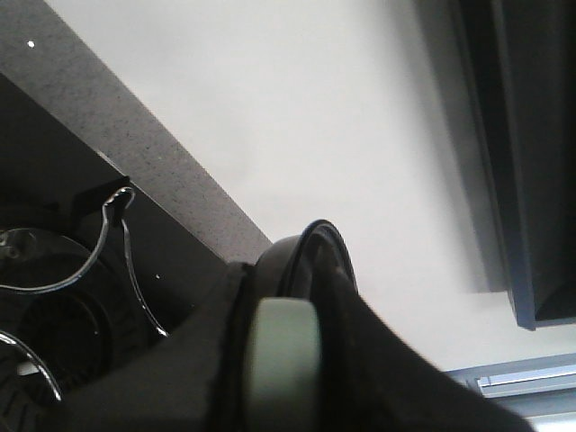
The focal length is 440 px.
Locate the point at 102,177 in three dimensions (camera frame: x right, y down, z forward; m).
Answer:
(-0.157, -0.015, 0.372)

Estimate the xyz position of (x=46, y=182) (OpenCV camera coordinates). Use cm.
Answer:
(-17.5, -1.0, 32.1)

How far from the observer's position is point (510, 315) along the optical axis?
0.859m

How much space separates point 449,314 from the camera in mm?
866

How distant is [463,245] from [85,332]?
21.65 inches

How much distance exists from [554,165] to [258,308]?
450 mm

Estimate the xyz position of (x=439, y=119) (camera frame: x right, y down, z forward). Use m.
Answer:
(0.160, -0.081, 0.470)

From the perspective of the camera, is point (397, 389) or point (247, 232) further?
point (247, 232)

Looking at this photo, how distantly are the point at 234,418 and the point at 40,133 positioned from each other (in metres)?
0.317

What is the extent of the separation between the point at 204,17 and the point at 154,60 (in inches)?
2.80

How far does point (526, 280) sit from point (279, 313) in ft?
2.007

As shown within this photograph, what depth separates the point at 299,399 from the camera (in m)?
0.081

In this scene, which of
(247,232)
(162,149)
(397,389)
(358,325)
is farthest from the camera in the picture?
(247,232)

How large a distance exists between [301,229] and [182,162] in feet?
0.718

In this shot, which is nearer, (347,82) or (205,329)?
(205,329)

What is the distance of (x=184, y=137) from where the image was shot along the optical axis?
50.1cm

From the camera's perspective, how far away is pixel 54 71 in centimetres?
36.2

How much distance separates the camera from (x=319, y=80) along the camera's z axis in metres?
0.432

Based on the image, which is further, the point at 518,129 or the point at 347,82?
the point at 347,82

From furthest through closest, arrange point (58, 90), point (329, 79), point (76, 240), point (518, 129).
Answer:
point (329, 79), point (518, 129), point (58, 90), point (76, 240)

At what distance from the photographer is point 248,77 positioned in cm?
43.2

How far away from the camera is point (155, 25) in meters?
0.391

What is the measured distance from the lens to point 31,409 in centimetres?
22.6
